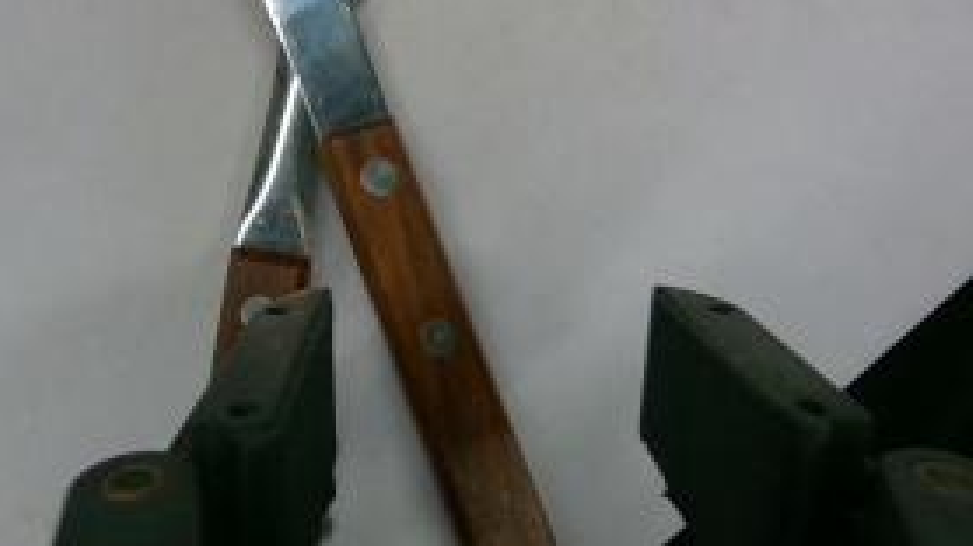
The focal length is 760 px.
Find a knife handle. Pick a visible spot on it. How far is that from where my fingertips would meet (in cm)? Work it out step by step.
Where the fingertips would meet: at (494, 345), depth ~ 11.4 cm
Knife handle: at (488, 495), depth ~ 12.7 cm
Ahead = object depth - fingertip depth = 12.7 - 11.4 = 1.3 cm
Right of the fingertips ~ 0.0 cm
Down from the fingertips ~ 2.6 cm
Distance = sqrt(ahead**2 + right**2 + down**2) = sqrt(1.3**2 + 0.0**2 + 2.6**2) = 2.9 cm
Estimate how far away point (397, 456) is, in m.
0.134
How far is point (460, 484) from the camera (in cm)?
12.6
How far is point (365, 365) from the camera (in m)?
0.134
